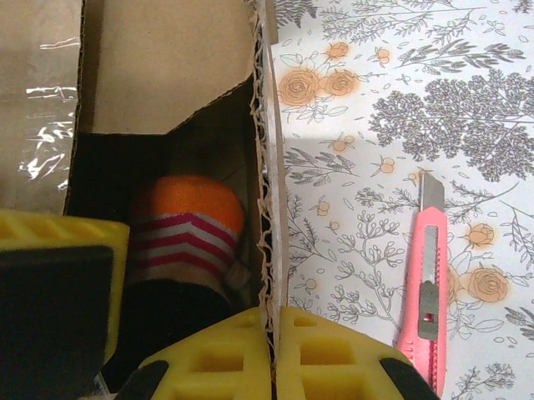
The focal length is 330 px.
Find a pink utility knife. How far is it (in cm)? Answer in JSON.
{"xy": [423, 332], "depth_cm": 24.2}
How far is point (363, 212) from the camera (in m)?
0.288
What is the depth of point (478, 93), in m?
0.294
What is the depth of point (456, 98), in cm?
29.7
